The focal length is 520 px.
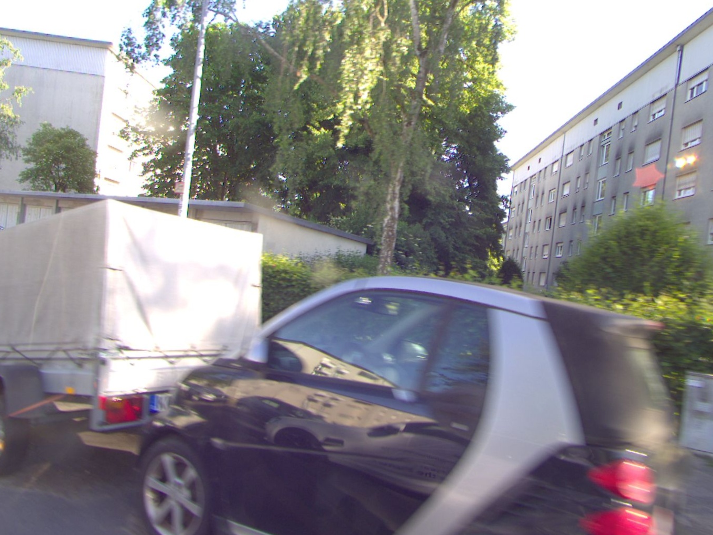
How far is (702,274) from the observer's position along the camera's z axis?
623 centimetres

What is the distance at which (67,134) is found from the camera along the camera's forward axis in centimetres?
3562

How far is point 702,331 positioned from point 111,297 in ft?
18.0

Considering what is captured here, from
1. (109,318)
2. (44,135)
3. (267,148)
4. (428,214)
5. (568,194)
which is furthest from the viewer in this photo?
(568,194)

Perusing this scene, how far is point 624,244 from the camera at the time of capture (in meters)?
6.64

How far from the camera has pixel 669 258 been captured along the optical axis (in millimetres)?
6239

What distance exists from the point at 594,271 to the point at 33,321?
20.3 ft

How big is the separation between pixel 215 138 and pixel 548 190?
34.9m

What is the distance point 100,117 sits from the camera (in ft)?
142

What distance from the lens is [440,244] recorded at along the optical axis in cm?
2558

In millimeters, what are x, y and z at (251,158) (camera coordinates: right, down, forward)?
(-5714, -5787, 28982)

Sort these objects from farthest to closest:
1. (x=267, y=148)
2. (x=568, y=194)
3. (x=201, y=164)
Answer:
(x=568, y=194) → (x=201, y=164) → (x=267, y=148)

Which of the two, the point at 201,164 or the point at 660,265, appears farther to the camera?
the point at 201,164

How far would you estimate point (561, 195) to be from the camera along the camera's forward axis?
47323 millimetres

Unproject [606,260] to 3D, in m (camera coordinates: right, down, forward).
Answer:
(3.32, -0.09, 6.70)

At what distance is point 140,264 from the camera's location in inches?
129

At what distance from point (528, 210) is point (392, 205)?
1956 inches

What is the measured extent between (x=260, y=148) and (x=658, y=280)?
2888cm

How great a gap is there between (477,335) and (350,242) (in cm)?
1756

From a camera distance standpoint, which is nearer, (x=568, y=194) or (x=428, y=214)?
(x=428, y=214)

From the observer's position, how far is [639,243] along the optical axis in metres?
6.52

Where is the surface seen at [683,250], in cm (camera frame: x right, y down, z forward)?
(415, -20, 634)

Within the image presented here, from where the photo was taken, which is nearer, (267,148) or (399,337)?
(399,337)
